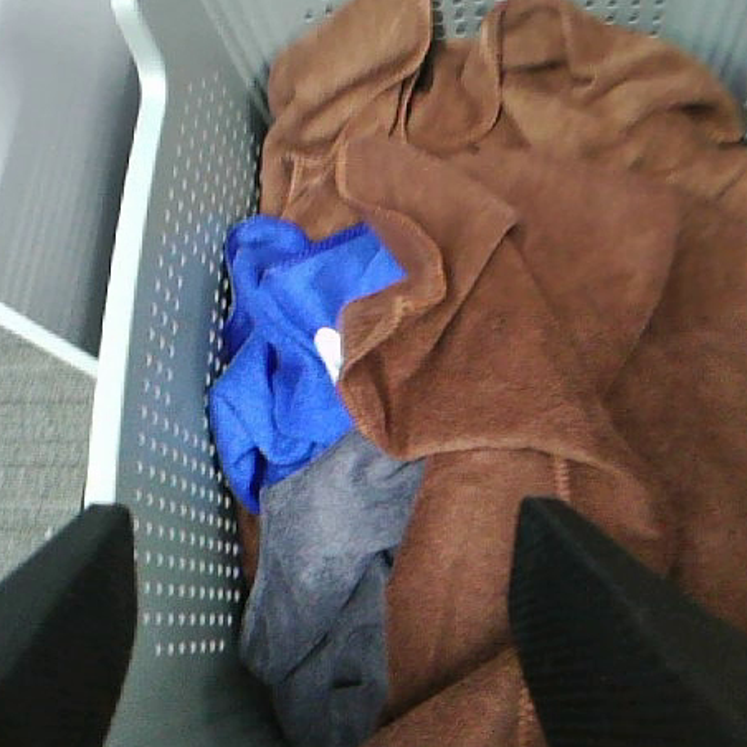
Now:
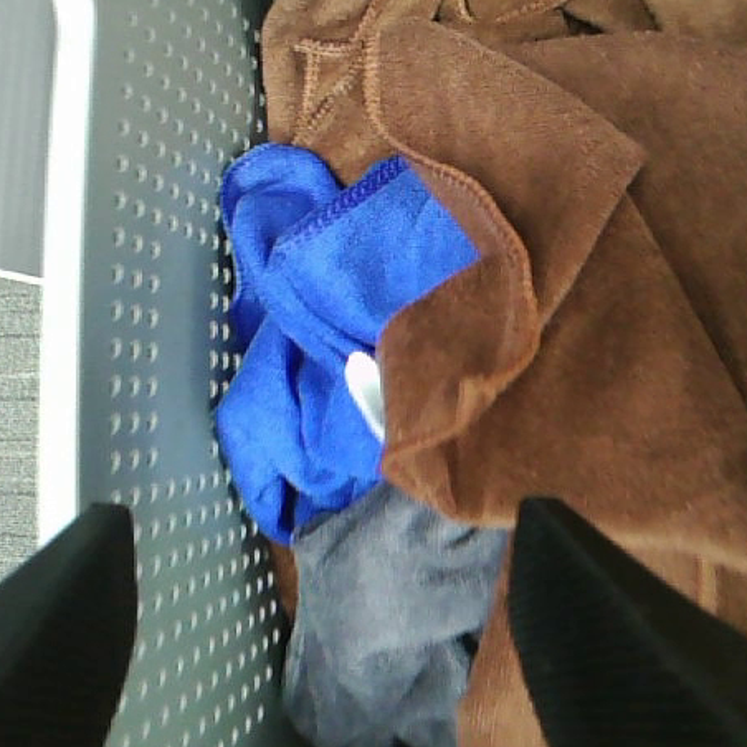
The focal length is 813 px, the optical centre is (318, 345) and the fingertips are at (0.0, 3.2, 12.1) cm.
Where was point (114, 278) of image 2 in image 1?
[155, 287]
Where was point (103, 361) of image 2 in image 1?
[142, 339]
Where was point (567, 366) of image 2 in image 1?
[466, 344]
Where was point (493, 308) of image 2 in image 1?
[417, 292]
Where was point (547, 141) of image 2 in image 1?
[456, 203]
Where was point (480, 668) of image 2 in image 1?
[401, 554]
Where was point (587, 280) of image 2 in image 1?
[480, 289]
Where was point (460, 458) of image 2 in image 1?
[392, 405]
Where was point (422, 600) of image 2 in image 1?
[360, 521]
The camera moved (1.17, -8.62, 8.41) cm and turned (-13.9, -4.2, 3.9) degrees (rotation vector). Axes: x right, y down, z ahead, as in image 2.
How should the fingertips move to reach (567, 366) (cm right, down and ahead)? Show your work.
Match in image 1: (466, 344)
Lens distortion: small
With the camera's turn undone = (466, 344) rotated by (13.9, 4.2, -3.9) degrees = (527, 128)
Disparity in y = 128 - 366 = -238 px
Pixels from centre = 128 - 345 = -217 px
Depth = (focal length × move down - pixels from centre × move ahead) / disparity = (813 × (-8.62) - (-217) × 8.41) / (-238) = (-7008.06 - (-1824.97)) / (-238) = -5183.09 / (-238) = 21.8 cm
Right of the camera = (x - centre x) × depth / focal length = (567 - 318) × 21.8 / 813 = 6.7 cm
Down from the camera = (y - centre y) × depth / focal length = (366 - 345) × 21.8 / 813 = 0.6 cm
Offset = (right, down, depth) - fingertips = (6.7, 0.6, 21.8) - (0.0, 3.2, 12.1) = (6.7, -2.6, 9.7) cm
Would the fingertips close on that exact spot? no
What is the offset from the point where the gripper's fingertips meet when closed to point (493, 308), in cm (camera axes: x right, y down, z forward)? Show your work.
Match in image 1: (417, 292)
Lens distortion: small
With the camera's turn undone = (417, 292) rotated by (13.9, 4.2, -3.9) degrees = (474, 75)
Disparity in y = 75 - 308 = -233 px
Pixels from centre = 75 - 345 = -270 px
Depth = (focal length × move down - pixels from centre × move ahead) / disparity = (813 × (-8.62) - (-270) × 8.41) / (-233) = (-7008.06 - (-2270.7)) / (-233) = -4737.36 / (-233) = 20.3 cm
Right of the camera = (x - centre x) × depth / focal length = (493 - 318) × 20.3 / 813 = 4.4 cm
Down from the camera = (y - centre y) × depth / focal length = (308 - 345) × 20.3 / 813 = -0.9 cm
Offset = (right, down, depth) - fingertips = (4.4, -0.9, 20.3) - (0.0, 3.2, 12.1) = (4.4, -4.1, 8.2) cm
Would the fingertips close on that exact spot? no
